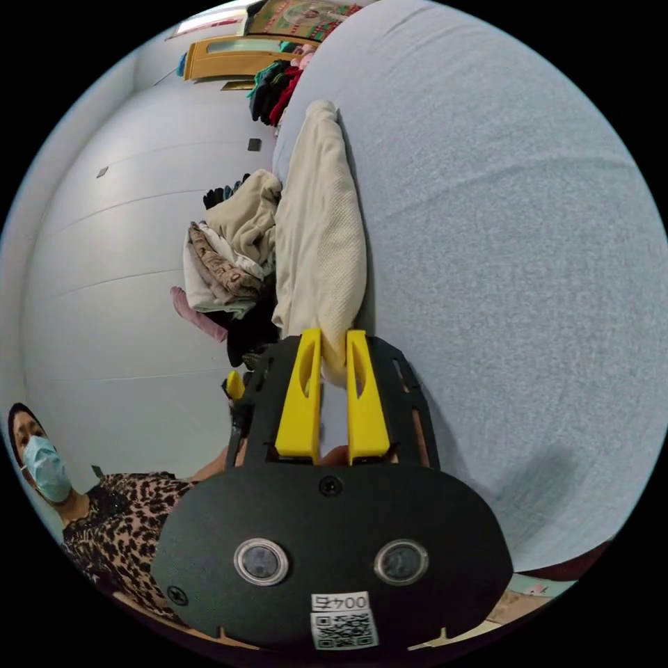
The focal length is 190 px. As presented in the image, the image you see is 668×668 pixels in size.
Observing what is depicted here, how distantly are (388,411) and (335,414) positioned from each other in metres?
0.22

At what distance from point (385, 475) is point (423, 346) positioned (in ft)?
0.32

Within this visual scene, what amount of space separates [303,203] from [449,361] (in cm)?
28.2

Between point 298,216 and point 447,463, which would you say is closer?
point 447,463

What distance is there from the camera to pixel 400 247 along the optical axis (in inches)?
5.13

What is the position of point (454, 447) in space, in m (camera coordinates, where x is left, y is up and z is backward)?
(-0.080, -0.072, -0.102)

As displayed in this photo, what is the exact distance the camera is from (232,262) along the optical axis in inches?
21.02

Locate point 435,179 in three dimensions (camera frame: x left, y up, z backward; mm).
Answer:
(-65, 101, -88)

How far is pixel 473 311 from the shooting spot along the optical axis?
89 millimetres

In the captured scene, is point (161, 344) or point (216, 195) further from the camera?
point (161, 344)

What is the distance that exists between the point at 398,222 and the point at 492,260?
0.08 m

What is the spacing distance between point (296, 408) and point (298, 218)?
28.7 centimetres

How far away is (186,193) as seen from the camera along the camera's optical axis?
797 millimetres

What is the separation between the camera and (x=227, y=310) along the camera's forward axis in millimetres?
594

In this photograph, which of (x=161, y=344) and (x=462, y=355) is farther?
(x=161, y=344)

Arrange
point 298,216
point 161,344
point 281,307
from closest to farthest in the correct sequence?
1. point 298,216
2. point 281,307
3. point 161,344

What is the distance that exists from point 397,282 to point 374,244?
45mm

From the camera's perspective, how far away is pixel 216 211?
551mm

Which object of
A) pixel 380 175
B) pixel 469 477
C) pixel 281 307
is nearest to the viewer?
pixel 469 477

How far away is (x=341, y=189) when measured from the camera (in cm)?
15.3

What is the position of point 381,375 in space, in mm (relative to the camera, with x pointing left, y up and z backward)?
(-22, -17, -88)

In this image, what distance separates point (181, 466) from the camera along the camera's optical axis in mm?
821

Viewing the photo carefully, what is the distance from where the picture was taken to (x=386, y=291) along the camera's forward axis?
152 millimetres
